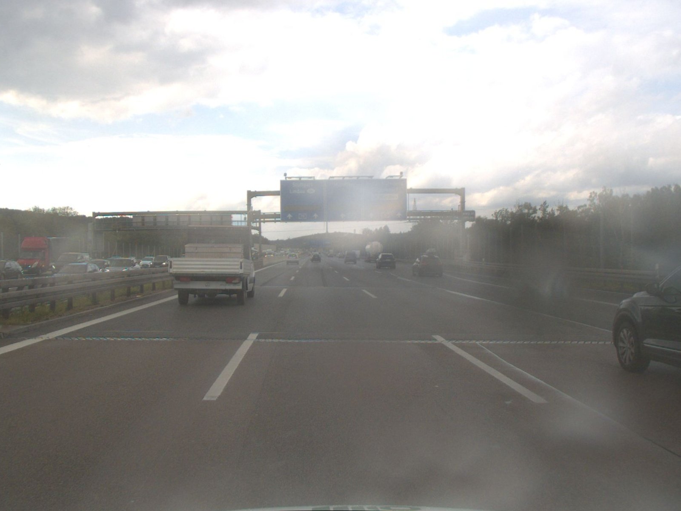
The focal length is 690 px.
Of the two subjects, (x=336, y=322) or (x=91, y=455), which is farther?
(x=336, y=322)

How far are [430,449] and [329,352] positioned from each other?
5.02 metres

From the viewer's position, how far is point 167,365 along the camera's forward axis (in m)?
9.11

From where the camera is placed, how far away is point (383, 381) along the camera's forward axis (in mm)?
8097

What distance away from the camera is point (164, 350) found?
1062 cm

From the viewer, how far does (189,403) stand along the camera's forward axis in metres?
6.75

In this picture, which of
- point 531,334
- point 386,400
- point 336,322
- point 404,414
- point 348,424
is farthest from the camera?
point 336,322

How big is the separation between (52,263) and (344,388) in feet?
195

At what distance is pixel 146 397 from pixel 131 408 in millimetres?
473

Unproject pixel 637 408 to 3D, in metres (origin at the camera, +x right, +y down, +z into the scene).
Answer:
(2.93, 1.43, 6.83)

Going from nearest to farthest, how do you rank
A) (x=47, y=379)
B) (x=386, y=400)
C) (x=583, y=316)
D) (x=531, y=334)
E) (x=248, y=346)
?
(x=386, y=400), (x=47, y=379), (x=248, y=346), (x=531, y=334), (x=583, y=316)

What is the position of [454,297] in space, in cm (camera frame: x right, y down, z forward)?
(406, 141, 2454)

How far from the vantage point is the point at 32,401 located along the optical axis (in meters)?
6.82

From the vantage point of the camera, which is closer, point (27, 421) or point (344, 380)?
point (27, 421)

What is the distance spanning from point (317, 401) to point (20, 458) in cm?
284

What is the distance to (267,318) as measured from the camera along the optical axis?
51.4 feet

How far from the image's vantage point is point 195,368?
355 inches

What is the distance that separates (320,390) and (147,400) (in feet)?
5.91

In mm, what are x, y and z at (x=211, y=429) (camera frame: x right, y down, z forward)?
(-1089, 1398, 5802)

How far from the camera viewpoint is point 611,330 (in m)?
14.0

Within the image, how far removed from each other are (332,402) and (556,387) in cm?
265

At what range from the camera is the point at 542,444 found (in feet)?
18.6

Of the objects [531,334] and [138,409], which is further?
[531,334]
